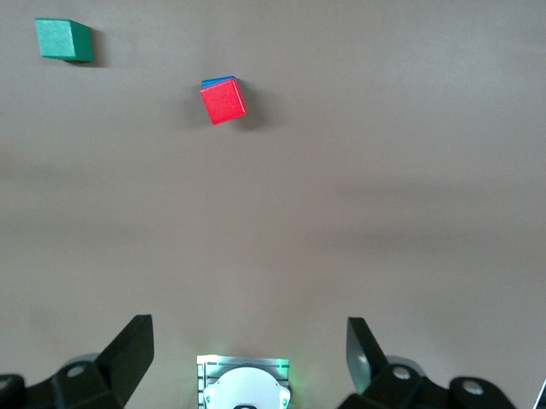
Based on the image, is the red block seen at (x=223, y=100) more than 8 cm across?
no

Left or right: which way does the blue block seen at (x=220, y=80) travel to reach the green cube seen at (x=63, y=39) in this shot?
left

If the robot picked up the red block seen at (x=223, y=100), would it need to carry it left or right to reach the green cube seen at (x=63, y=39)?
left

